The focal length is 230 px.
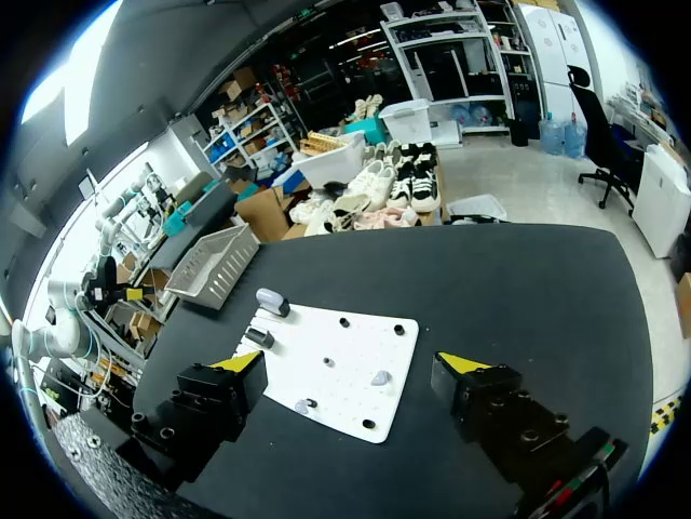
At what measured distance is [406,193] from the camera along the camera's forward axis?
84.3cm

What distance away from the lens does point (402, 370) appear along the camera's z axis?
242 millimetres

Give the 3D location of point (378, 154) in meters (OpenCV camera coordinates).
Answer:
(0.157, -0.655, 1.147)

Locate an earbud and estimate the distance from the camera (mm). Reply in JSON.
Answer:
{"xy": [380, 376], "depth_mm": 240}

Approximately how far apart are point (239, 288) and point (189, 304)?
25.8cm

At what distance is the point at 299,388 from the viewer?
274 mm

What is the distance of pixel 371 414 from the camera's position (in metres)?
0.219

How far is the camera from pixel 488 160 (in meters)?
1.829

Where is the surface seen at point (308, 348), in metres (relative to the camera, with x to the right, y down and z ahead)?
(-0.061, 0.112, 0.314)

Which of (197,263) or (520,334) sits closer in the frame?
(520,334)

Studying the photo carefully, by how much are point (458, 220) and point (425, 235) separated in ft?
3.249

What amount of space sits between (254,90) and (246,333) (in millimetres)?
3775

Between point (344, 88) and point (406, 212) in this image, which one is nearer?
point (406, 212)

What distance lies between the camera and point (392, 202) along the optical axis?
0.858 metres

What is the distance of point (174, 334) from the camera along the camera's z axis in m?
0.522

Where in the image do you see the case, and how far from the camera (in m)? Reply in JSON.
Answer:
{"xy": [271, 302], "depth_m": 0.341}

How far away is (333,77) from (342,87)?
23.4cm

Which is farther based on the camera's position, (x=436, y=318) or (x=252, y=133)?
(x=252, y=133)

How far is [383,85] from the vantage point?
8.514 feet
